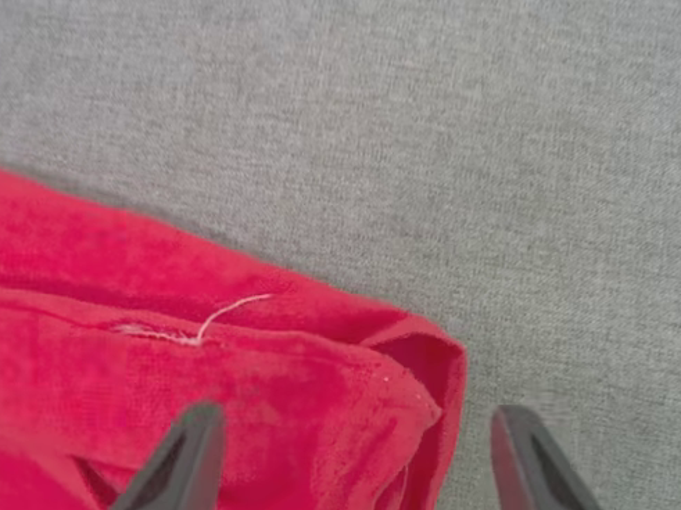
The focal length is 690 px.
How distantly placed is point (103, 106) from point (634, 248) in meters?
0.155

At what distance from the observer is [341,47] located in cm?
20.2

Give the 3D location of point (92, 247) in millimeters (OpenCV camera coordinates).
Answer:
(-64, -2, 177)

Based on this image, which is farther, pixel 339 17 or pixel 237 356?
pixel 339 17

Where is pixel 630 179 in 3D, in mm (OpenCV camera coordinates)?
(80, -21, 190)

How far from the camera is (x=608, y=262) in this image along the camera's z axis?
0.186m

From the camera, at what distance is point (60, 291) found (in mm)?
177

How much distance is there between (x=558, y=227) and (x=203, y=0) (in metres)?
0.122

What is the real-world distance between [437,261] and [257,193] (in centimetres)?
5.4

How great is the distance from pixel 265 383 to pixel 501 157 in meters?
0.092

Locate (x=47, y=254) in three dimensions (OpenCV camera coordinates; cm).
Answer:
(-7.6, 0.0, 17.8)

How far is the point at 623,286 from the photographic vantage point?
184 mm

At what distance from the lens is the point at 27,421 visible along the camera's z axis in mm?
163

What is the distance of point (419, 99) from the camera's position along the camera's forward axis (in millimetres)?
198

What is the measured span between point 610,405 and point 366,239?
79 mm

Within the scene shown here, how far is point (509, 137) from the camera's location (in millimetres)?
194

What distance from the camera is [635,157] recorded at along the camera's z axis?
192 millimetres

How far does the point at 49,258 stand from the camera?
178 mm

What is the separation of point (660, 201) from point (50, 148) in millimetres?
172
